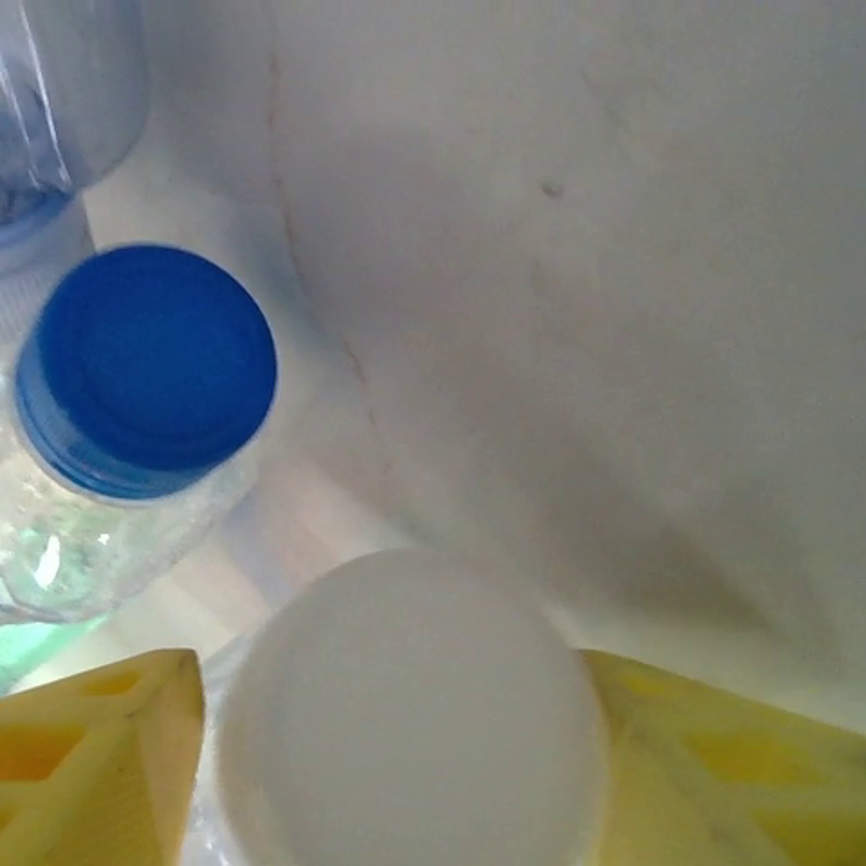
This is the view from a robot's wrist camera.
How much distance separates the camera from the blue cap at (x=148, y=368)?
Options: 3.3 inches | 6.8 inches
3.3 inches
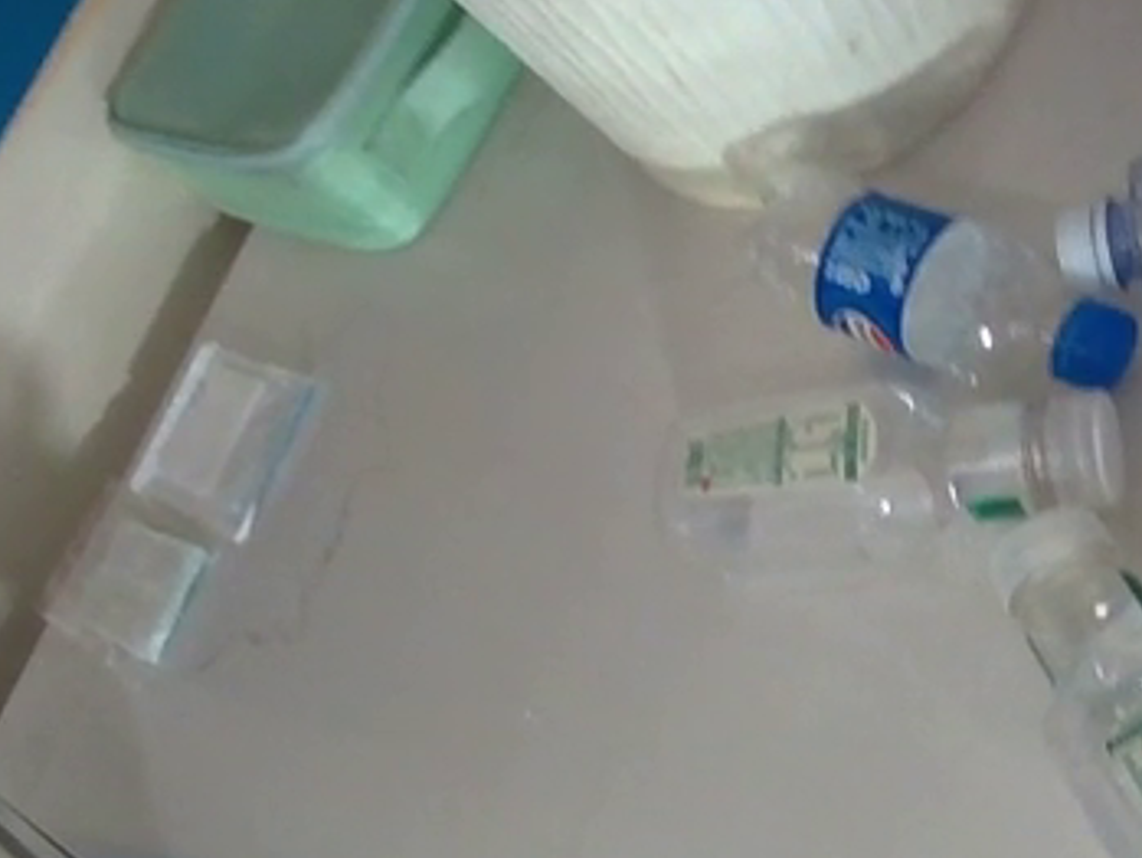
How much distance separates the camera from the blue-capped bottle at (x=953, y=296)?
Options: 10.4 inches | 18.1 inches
18.1 inches
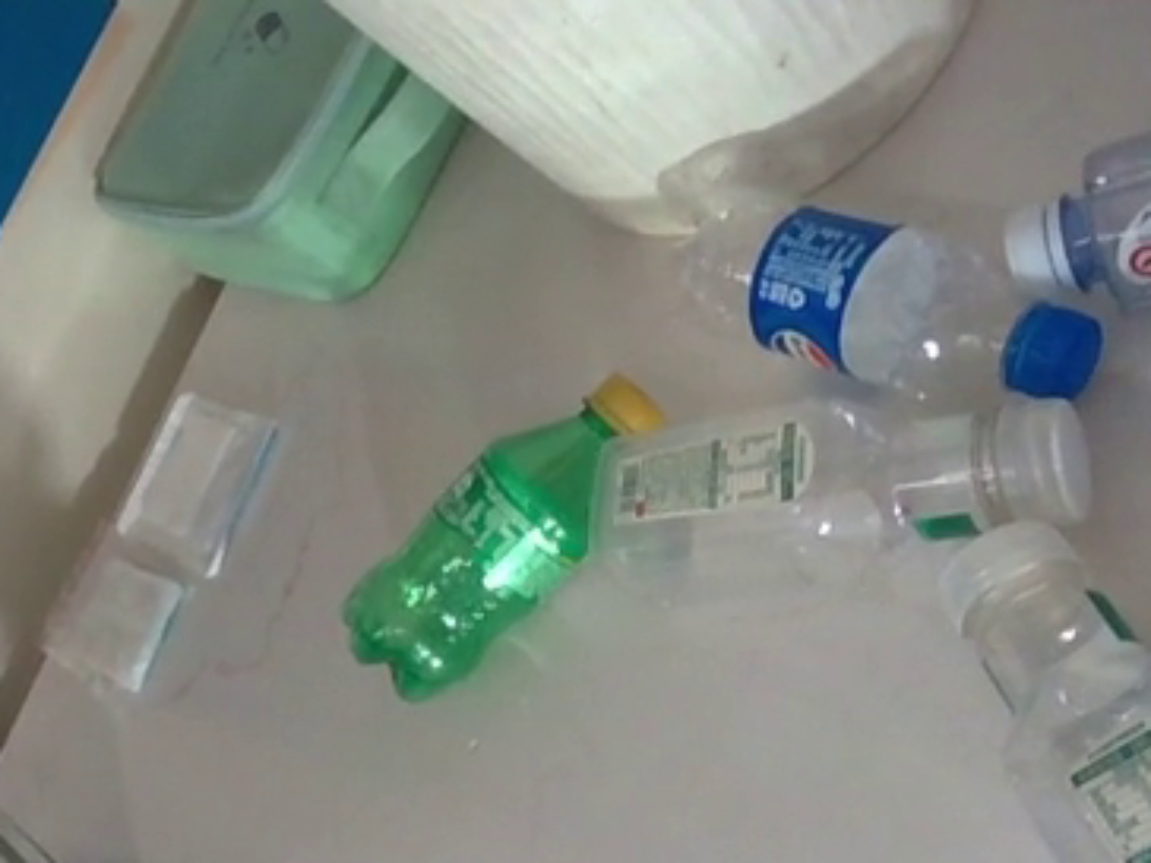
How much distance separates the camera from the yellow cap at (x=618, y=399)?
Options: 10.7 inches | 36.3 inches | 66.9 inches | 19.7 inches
19.7 inches
